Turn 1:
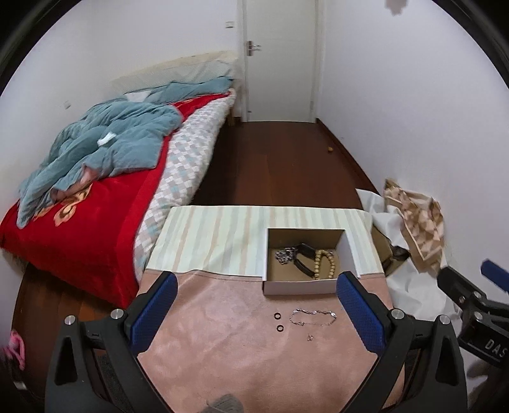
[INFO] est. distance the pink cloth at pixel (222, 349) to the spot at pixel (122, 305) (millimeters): 430
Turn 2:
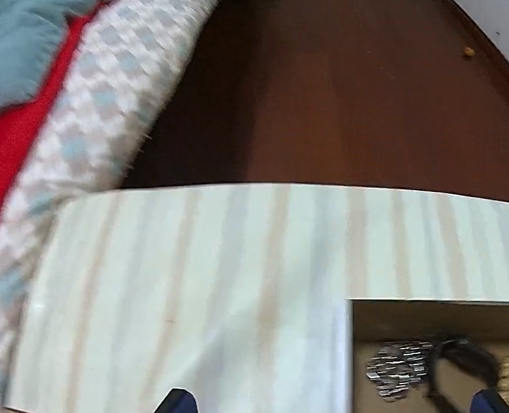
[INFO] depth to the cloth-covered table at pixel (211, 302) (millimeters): 264
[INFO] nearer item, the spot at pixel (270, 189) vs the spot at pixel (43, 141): spot at pixel (270, 189)
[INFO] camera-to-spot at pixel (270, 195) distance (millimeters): 322
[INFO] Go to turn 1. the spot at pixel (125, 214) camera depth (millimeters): 447
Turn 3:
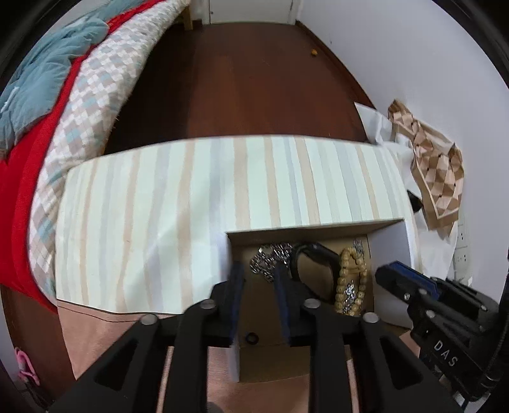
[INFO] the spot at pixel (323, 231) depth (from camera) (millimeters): 164
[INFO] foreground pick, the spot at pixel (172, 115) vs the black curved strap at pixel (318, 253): black curved strap at pixel (318, 253)
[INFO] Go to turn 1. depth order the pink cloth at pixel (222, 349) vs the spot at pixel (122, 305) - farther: spot at pixel (122, 305)
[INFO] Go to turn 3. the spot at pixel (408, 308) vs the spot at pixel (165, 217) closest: spot at pixel (408, 308)
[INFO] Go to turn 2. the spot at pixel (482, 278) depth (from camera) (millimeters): 249
